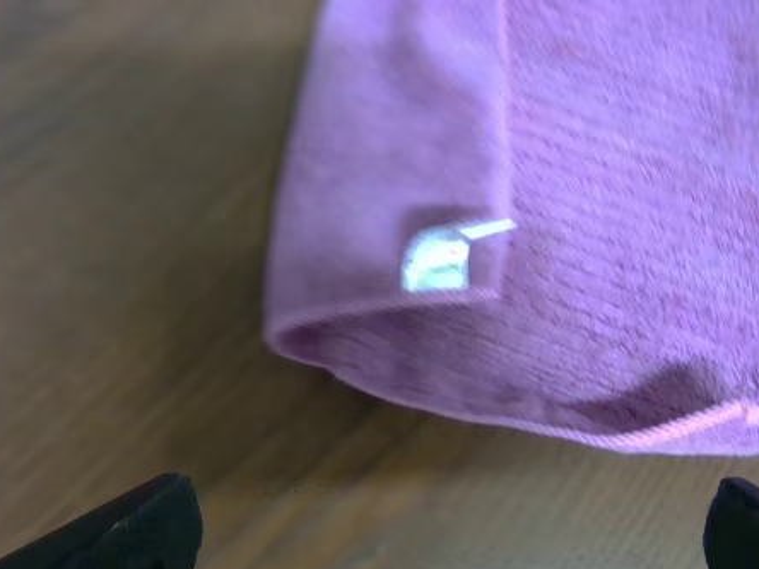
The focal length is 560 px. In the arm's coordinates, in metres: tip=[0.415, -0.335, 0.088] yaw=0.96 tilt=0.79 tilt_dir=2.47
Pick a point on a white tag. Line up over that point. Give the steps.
White tag: at (438, 250)
Spot straight below the gripper: (428, 501)
Gap right in the image ≈ 0.001 m
Gap up in the image ≈ 0.075 m
Image right, in the arm's axes = (cos(yaw), sin(yaw)) = (cos(0.96), sin(0.96)) = (0.574, 0.819)
Image up, in the arm's axes = (-sin(yaw), cos(yaw)) = (-0.819, 0.574)
Move = gap right · image right + gap up · image up = 0.001 · (0.574, 0.819) + 0.075 · (-0.819, 0.574) = (-0.061, 0.044) m
Target = tip + move = (0.415, -0.335) + (-0.061, 0.044) = (0.354, -0.291) m
Distance to move = √((-0.061)² + 0.044²) = 0.075 m
Already lined up (within 0.02 m)? 0.075 ≥ 0.02, so no
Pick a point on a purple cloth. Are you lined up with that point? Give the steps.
Purple cloth: at (624, 122)
Spot straight below the gripper: (428, 501)
Gap right in the image ≈ 0.076 m
Gap up in the image ≈ 0.143 m
Image right, in the arm's axes = (cos(yaw), sin(yaw)) = (cos(0.96), sin(0.96)) = (0.574, 0.819)
Image up, in the arm's axes = (-sin(yaw), cos(yaw)) = (-0.819, 0.574)
Move = gap right · image right + gap up · image up = 0.076 · (0.574, 0.819) + 0.143 · (-0.819, 0.574) = (-0.073, 0.144) m
Target = tip + move = (0.415, -0.335) + (-0.073, 0.144) = (0.342, -0.191) m
Distance to move = √((-0.073)² + 0.144²) = 0.161 m
Lined up (within 0.02 m)? 0.161 ≥ 0.02, so no
